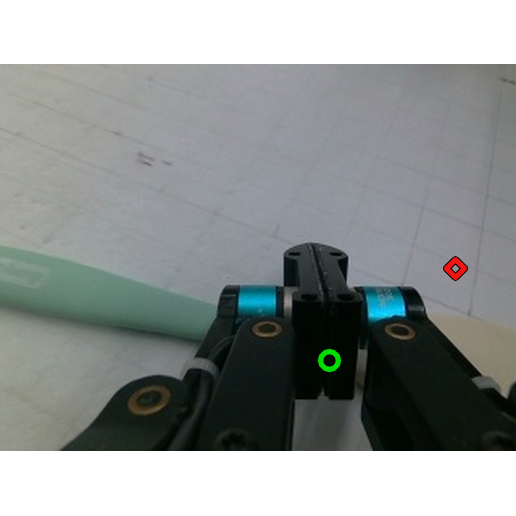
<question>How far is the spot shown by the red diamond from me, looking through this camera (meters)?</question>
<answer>0.123 m</answer>
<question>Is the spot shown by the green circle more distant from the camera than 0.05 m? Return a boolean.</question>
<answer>True</answer>
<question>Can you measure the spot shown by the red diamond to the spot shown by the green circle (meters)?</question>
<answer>0.076 m</answer>
